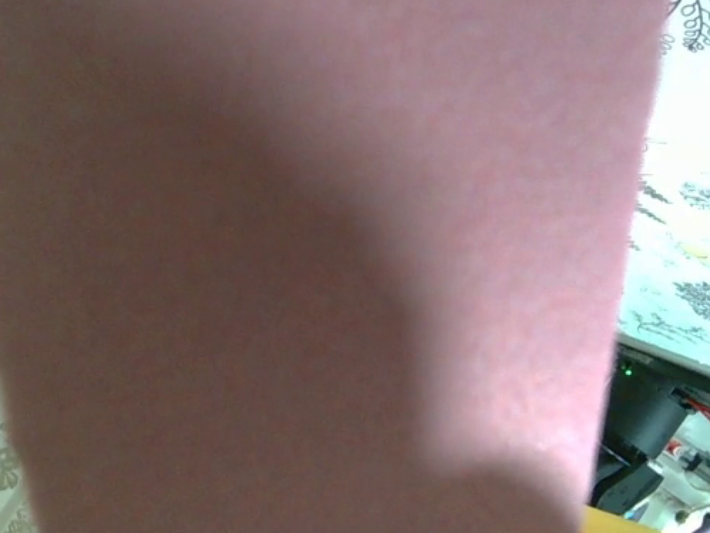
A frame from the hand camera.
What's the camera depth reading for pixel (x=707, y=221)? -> 0.173 metres from the camera.
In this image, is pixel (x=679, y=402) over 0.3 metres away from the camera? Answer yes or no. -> yes
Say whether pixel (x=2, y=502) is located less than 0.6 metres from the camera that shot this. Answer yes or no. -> no
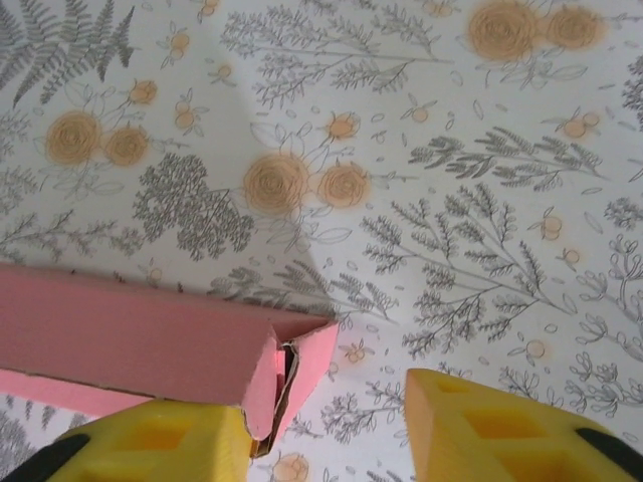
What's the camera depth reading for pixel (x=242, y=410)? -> 0.080 metres from the camera.
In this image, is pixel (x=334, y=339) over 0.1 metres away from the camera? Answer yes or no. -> yes
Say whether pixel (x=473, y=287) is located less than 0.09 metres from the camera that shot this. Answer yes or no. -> no
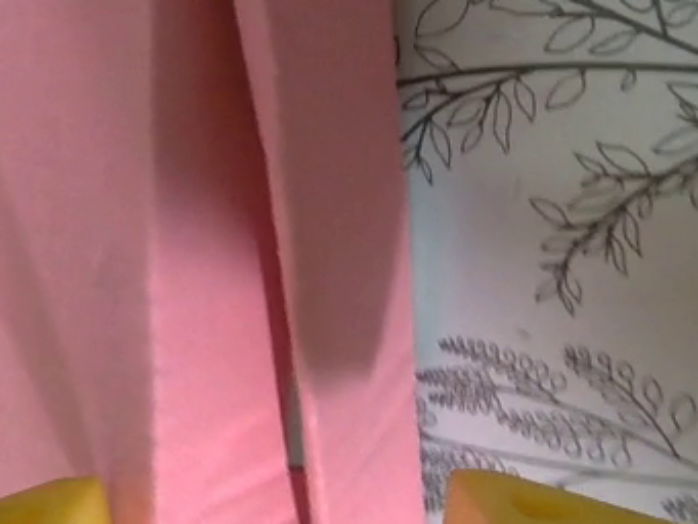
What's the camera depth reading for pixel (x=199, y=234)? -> 0.088 metres from the camera.
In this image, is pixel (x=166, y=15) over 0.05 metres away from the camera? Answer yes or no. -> yes
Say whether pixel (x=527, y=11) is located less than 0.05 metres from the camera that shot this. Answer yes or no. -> no
